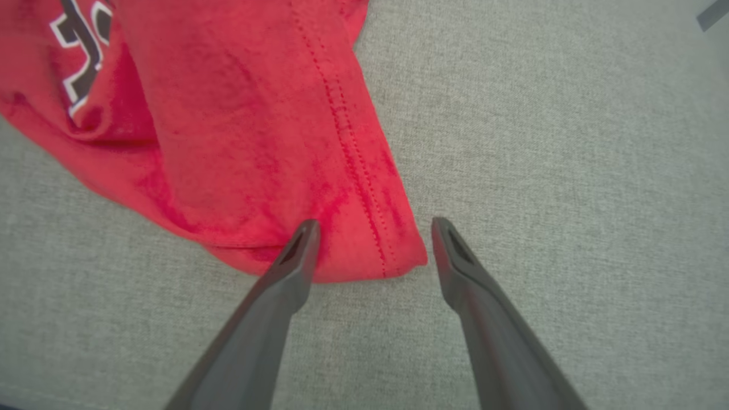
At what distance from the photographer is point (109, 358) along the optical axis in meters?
0.111

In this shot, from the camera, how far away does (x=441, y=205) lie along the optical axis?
12.8cm

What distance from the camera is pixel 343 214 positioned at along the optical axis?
10.8 cm

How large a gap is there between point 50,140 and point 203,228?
2.91 inches

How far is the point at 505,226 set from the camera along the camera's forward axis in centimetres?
12.9

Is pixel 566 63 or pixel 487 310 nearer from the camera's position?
pixel 487 310

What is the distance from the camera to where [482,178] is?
13.3 cm

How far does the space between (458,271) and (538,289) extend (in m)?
0.071

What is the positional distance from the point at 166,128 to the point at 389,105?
0.093 meters

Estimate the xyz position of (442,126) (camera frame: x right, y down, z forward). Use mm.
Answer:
(39, -38, 137)

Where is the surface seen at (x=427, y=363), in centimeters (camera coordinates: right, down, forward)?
(2.7, 6.7, 11.6)

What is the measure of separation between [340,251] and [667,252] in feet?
0.557

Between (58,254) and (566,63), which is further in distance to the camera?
(566,63)

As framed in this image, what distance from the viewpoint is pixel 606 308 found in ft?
0.419

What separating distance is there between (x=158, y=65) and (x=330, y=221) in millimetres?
74

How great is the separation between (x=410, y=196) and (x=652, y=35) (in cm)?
22.7

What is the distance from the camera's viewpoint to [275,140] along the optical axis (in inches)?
3.80

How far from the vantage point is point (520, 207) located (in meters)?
0.132

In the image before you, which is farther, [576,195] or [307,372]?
[576,195]

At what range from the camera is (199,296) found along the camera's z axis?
0.113 m

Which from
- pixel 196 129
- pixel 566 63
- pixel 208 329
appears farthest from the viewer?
pixel 566 63

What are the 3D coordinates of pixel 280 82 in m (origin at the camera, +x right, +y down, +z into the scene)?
(-0.027, -0.039, 0.091)

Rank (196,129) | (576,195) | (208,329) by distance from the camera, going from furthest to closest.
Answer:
(576,195), (208,329), (196,129)
